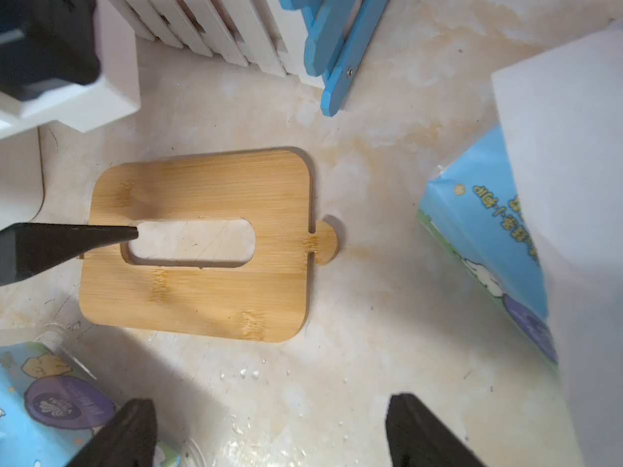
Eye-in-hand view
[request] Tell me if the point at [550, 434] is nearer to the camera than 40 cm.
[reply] Yep.
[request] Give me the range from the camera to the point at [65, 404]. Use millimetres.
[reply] 179 mm from the camera.
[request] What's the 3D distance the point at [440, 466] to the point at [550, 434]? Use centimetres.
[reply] My estimate is 12.6 cm.
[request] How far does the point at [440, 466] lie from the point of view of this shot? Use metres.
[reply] Depth: 0.079 m.
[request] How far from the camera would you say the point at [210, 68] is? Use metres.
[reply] I'd say 0.246 m.
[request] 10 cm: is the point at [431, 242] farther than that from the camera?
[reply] Yep.
